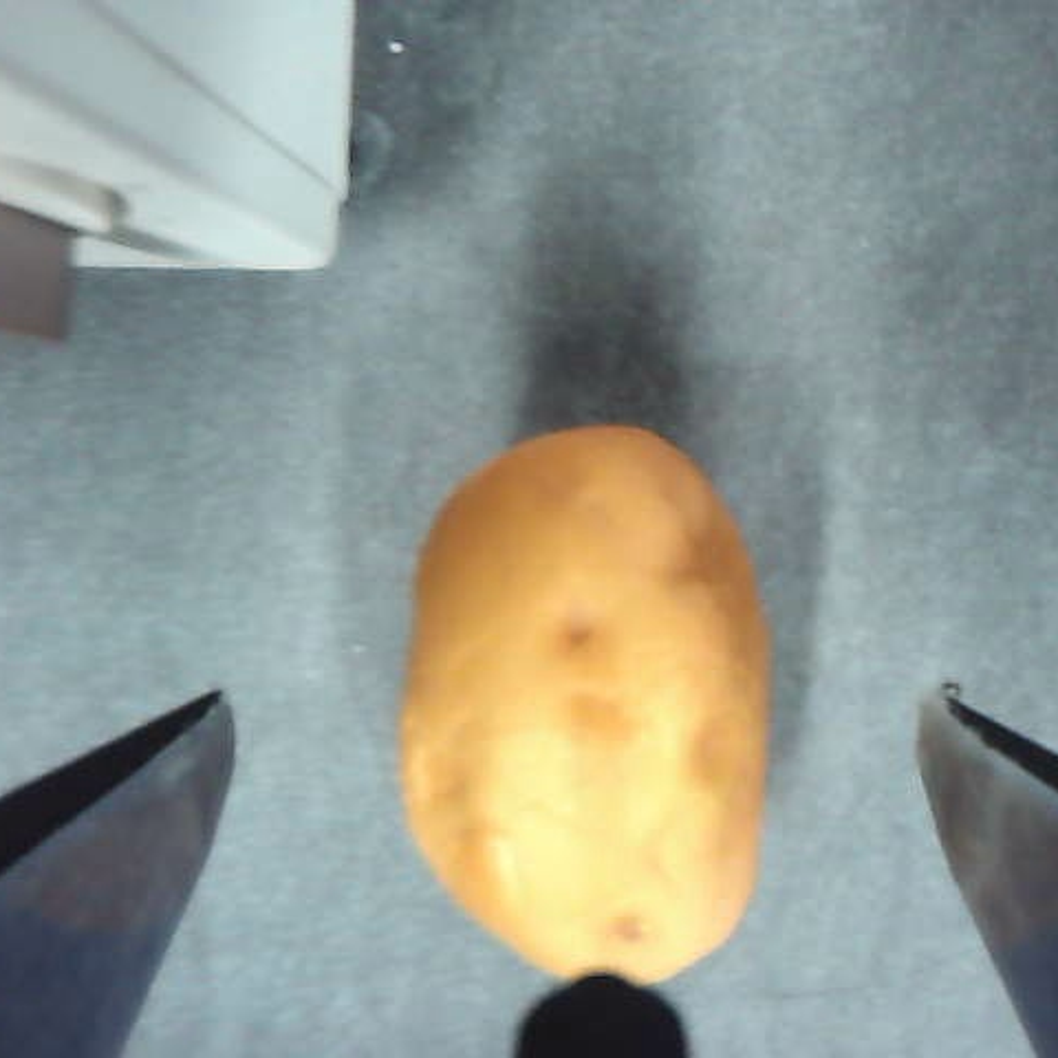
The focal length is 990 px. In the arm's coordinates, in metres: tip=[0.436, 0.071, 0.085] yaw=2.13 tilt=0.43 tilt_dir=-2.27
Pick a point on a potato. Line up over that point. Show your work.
Potato: at (591, 695)
Spot straight below the gripper: (600, 702)
Offset right in the picture ≈ -0.002 m
Offset up in the picture ≈ 0.001 m
Picture right, in the arm's axes = (cos(yaw), sin(yaw)) = (cos(2.13), sin(2.13)) = (-0.531, 0.848)
Picture up, in the arm's axes = (-sin(yaw), cos(yaw)) = (-0.848, -0.531)
Move = offset right × picture right + offset up × picture up = -0.002 × (-0.531, 0.848) + 0.001 × (-0.848, -0.531) = (0.000, -0.002) m
New position = tip + move = (0.436, 0.071) + (0.000, -0.002) = (0.436, 0.069) m
Length of the move = √(0.000² + (-0.002)²) = 0.002 m
Lined up before moving (within 0.02 m)? 0.002 < 0.02, so yes
